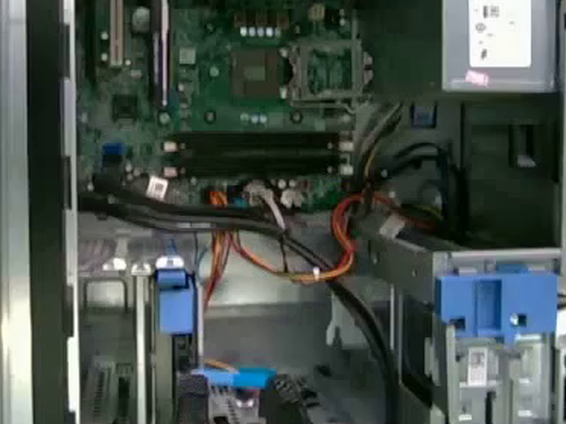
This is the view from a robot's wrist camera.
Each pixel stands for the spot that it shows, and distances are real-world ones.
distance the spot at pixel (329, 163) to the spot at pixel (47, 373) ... 29 centimeters
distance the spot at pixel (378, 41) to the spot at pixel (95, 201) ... 26 centimeters
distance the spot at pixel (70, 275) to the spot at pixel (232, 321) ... 22 centimeters
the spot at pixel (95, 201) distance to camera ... 45 centimeters
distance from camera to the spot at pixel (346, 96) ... 53 centimeters
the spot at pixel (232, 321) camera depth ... 54 centimeters
